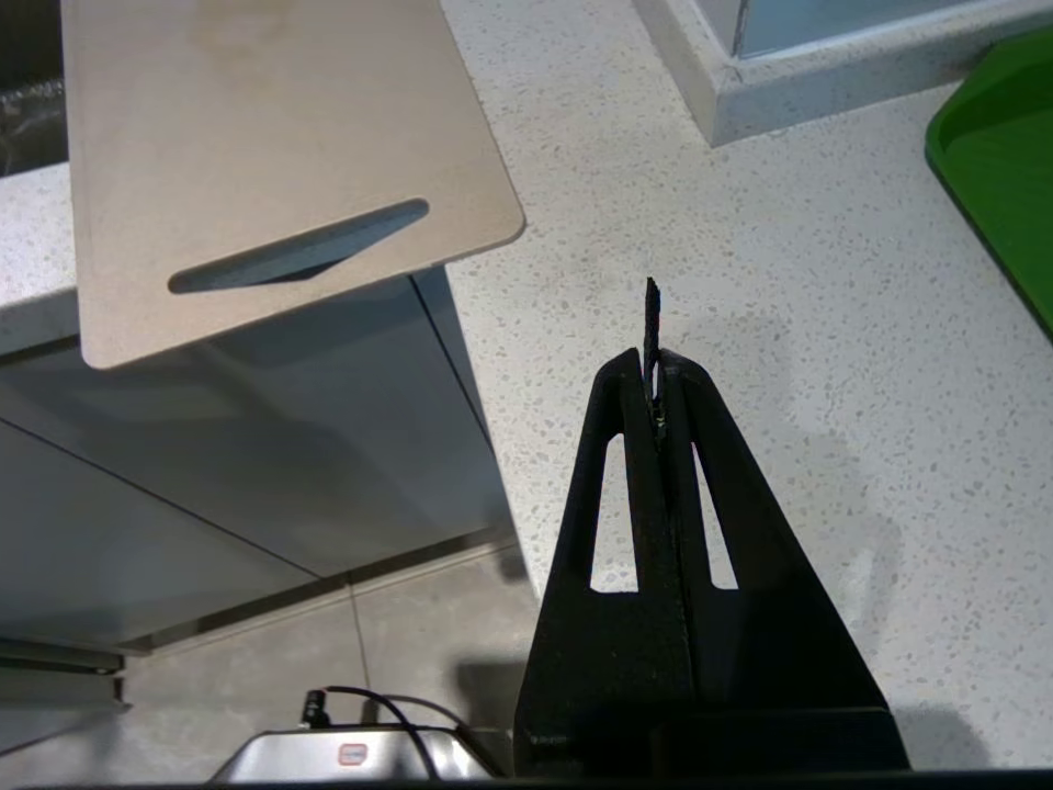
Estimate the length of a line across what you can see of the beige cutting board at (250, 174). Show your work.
Actual size ≈ 25.9 cm
Edge pixels: (72, 185), (500, 159)
Size in the image = √((500 - 72)² + (185 - 159)²) = 429 px
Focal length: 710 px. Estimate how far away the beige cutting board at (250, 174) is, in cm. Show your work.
Depth = focal length × actual size / size in the image = 710 × 25.9 / 429 = 42.9 cm
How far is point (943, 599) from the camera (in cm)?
31.6
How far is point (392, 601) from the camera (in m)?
1.077
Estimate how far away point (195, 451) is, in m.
0.604
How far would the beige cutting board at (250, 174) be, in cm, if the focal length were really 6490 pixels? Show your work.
Depth = focal length × actual size / size in the image = 6490 × 25.9 / 429 = 391.8 cm
